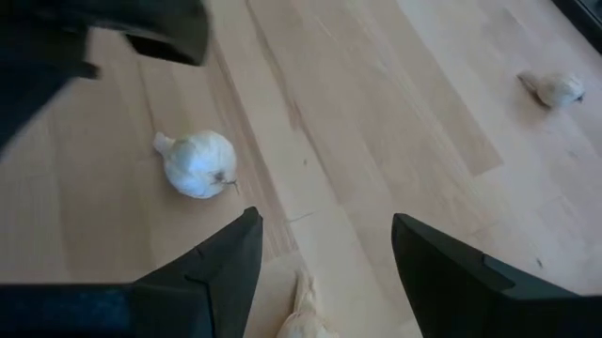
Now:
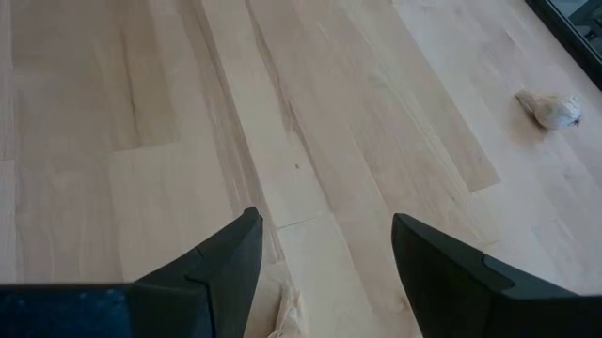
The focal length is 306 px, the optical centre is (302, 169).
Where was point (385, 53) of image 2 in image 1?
[385, 45]
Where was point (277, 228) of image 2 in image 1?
[289, 221]
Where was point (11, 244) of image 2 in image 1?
[60, 247]
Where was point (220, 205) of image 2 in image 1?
[237, 202]
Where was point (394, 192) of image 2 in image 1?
[398, 181]
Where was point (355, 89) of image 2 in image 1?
[357, 83]
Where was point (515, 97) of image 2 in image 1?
[518, 77]
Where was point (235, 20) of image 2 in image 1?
[238, 24]
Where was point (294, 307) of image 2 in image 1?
[310, 291]
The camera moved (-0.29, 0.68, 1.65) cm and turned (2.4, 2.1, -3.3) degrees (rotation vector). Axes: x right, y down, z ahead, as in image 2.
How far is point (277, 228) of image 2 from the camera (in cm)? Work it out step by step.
Match in image 1: (289, 221)
Lens distortion: small
Without the rotation = (289, 221) rotated by (-2.4, -2.1, 3.3) degrees = (274, 233)
Disparity in y = 233 - 228 = 5 px, too small to triangulate
Estimated depth ~ 21.0 cm
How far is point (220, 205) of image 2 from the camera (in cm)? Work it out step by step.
Match in image 1: (237, 202)
Lens distortion: small
Without the rotation = (237, 202) rotated by (-2.4, -2.1, 3.3) degrees = (223, 211)
Disparity in y = 211 - 205 = 6 px, too small to triangulate
Estimated depth ~ 20.6 cm
